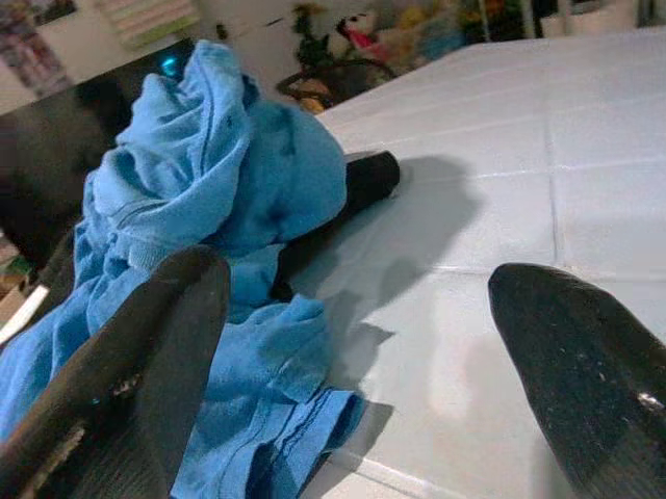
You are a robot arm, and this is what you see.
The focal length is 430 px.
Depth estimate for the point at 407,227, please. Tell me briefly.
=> Roughly 292 millimeters from the viewpoint.
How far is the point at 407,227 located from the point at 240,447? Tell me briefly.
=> 180 millimeters or so.
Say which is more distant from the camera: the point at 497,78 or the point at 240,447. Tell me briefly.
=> The point at 497,78.
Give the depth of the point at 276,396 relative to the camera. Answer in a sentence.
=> That's 174 millimeters.
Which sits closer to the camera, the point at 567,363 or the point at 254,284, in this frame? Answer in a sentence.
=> The point at 567,363 sits closer.
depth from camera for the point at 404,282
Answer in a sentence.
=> The point at 404,282 sits about 238 millimeters away.
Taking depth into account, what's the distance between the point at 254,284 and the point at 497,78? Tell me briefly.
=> Estimated: 441 millimeters.
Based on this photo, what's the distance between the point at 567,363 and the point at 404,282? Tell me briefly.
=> 165 millimeters
